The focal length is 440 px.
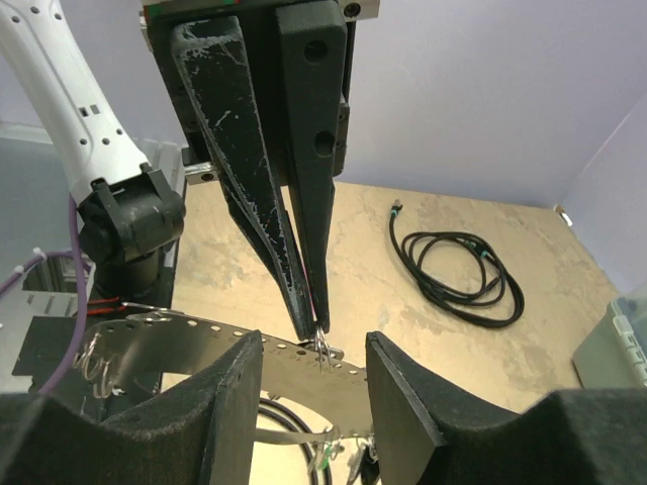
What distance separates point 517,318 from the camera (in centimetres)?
61.8

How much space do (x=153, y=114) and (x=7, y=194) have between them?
22.9cm

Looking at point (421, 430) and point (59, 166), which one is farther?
point (59, 166)

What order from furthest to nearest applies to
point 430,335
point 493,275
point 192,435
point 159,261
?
point 493,275
point 430,335
point 159,261
point 192,435

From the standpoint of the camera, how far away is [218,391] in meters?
0.09

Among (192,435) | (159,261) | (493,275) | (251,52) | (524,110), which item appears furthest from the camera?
(524,110)

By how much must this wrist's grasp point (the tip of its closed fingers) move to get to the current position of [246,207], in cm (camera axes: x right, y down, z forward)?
(-2.6, -4.1, 1.8)

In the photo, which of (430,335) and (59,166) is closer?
(430,335)

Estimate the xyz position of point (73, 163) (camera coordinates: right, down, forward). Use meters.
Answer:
(-0.221, -0.070, 0.384)

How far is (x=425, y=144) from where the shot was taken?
2.525 ft

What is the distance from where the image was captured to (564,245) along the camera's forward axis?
79.9 cm

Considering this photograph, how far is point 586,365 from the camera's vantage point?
1.809 feet

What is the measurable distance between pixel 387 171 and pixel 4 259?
22.93 inches

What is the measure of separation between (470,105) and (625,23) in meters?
0.25

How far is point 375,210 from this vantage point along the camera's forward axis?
726mm

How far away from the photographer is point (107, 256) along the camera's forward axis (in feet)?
1.30

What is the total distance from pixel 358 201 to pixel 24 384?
51.2 cm

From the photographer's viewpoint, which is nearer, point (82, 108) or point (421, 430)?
point (421, 430)

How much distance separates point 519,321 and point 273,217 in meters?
0.56

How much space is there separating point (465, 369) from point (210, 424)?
1.699ft

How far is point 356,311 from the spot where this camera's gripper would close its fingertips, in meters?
0.42

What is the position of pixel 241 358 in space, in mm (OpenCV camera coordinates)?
(-21, 29, 109)

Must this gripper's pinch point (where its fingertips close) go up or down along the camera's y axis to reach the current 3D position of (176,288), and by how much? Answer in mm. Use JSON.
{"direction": "down", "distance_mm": 26}

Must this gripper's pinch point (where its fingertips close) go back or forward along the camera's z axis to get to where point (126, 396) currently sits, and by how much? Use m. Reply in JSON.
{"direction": "forward", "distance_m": 0.254}

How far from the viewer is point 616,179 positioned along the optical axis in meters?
0.79

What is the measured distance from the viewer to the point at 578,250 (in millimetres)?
799

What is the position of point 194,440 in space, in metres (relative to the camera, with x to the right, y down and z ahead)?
(-0.018, 0.028, 0.062)
